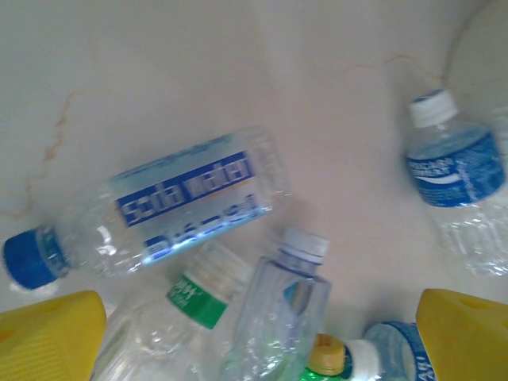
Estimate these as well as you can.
How far from the tips of my gripper is the green-labelled bottle at (x=194, y=302)? Use cm. Answer in JSON. -> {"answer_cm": 11}
